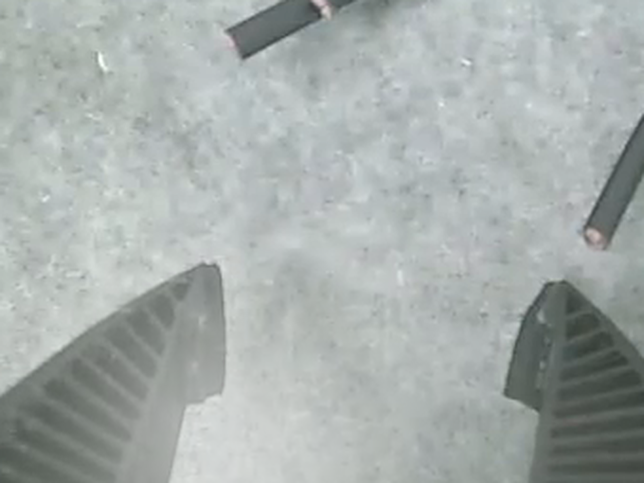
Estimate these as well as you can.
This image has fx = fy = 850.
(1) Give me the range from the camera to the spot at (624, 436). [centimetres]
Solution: 9.6 centimeters
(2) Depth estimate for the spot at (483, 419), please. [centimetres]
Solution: 14.1 centimeters
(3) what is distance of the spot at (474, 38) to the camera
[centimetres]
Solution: 14.1 centimeters
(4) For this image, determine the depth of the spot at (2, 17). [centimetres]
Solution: 13.6 centimeters
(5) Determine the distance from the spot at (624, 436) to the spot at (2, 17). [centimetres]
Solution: 11.0 centimeters
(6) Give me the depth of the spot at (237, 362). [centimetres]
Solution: 13.9 centimeters
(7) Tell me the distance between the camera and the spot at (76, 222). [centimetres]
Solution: 13.7 centimeters
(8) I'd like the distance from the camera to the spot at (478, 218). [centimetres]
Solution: 14.1 centimeters
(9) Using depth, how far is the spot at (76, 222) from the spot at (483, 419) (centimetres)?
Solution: 7.2 centimeters
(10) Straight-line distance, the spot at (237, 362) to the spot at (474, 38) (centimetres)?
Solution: 6.6 centimeters
